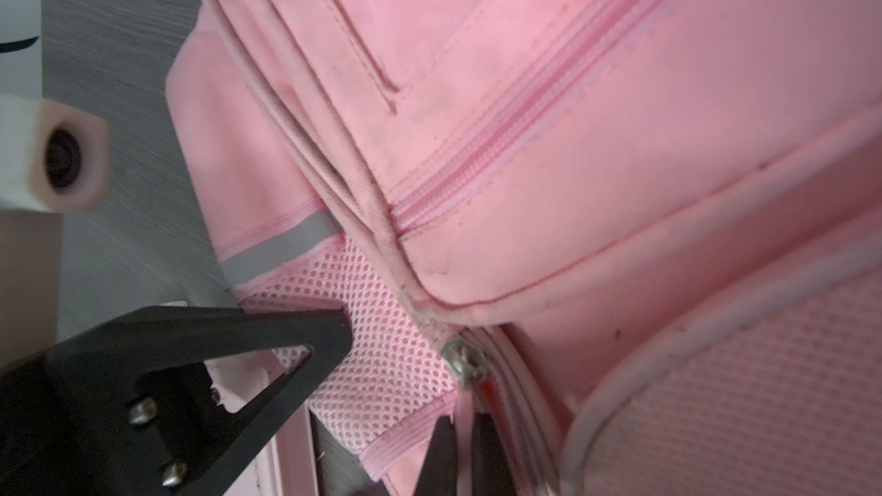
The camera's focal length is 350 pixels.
claw tip to the bag located at [634, 139] distance:
0.08 m
